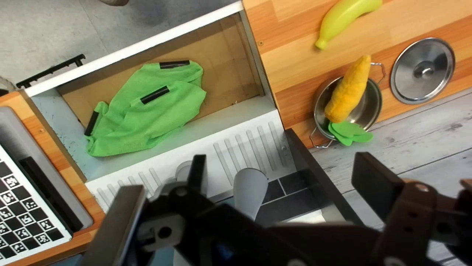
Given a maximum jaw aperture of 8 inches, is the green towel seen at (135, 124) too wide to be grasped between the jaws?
Nope
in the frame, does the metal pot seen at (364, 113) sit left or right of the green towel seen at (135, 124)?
Right
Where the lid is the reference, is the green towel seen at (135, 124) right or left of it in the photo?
Left
